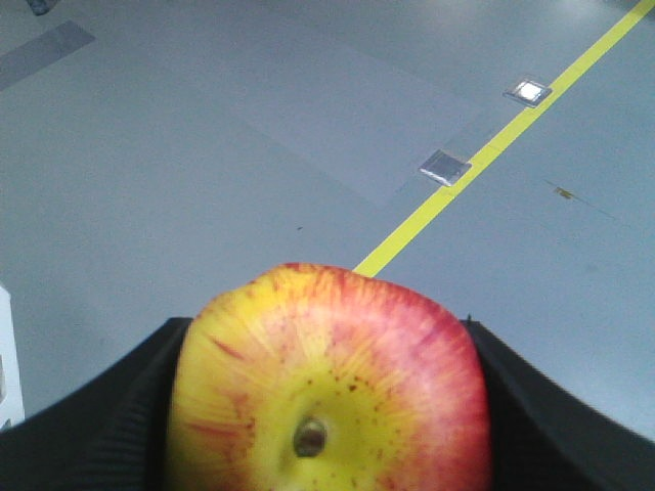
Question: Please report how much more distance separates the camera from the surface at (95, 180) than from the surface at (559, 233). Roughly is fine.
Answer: ~0.3 meters

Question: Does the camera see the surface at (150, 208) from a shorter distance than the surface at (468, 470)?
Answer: no

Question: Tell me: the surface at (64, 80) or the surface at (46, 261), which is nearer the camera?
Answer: the surface at (46, 261)

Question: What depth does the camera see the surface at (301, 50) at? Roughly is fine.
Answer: ~2.0 meters

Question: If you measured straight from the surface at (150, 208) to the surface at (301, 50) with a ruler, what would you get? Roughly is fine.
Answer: ~0.9 meters

